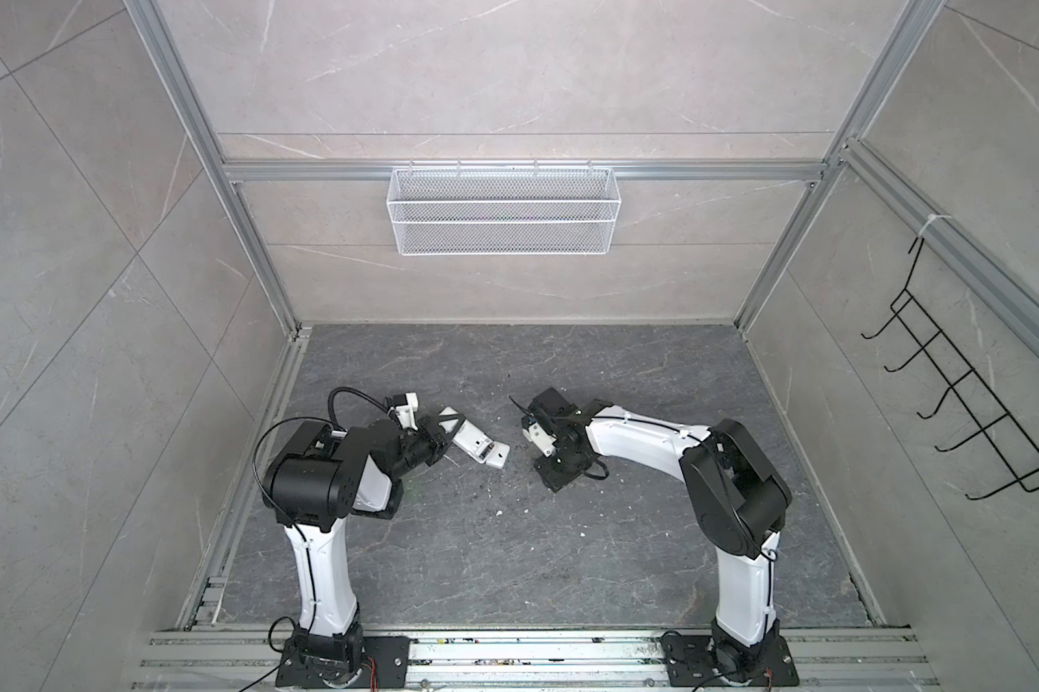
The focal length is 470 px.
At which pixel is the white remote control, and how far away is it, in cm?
(471, 438), 94.1 cm
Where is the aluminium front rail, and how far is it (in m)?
(443, 661), 0.766 m
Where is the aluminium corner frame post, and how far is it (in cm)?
(887, 56), 78.5 cm
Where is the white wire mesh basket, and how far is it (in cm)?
(430, 217), 90.0 cm
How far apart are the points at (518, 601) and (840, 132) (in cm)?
104.2
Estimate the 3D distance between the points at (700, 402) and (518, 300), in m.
0.498
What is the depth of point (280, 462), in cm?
56.2
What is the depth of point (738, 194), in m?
0.996
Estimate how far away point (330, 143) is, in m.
0.905
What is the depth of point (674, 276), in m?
1.154
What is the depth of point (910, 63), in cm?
78.1
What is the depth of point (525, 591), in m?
0.822
